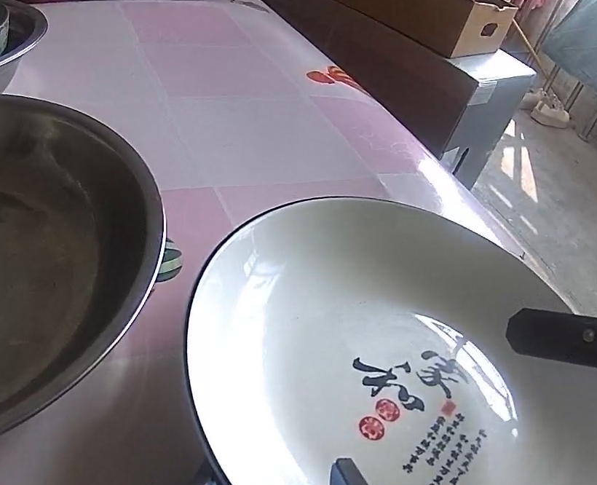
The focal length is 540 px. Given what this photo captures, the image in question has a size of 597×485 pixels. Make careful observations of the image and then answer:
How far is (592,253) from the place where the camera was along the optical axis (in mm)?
1437

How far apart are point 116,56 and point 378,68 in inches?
26.90

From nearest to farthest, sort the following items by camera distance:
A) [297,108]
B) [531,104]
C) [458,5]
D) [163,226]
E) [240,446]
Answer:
[240,446] → [163,226] → [297,108] → [458,5] → [531,104]

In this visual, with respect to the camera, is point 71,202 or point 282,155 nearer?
point 71,202

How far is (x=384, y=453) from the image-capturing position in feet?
0.560

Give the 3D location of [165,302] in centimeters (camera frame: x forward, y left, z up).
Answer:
(21.3, 5.3, -2.3)

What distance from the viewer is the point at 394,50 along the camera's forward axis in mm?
940

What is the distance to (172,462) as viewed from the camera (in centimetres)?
16.2

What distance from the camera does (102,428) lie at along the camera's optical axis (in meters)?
0.163

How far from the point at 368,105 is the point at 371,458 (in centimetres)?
30.6

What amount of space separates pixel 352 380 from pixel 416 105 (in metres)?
0.844

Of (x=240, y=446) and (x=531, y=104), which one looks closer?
(x=240, y=446)

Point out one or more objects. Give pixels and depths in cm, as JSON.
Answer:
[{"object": "white plate", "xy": [390, 314], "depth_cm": 21.5}, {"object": "pink table", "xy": [201, 66], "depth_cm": 39.1}, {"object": "smaller steel bowl", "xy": [22, 44], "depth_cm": 26.4}]

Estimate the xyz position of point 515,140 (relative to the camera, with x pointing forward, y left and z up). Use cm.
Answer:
(186.9, -79.0, 40.1)

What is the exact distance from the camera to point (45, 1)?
1.665 ft

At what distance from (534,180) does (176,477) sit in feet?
5.684

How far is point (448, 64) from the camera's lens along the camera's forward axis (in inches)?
34.93

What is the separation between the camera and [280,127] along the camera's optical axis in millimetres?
347
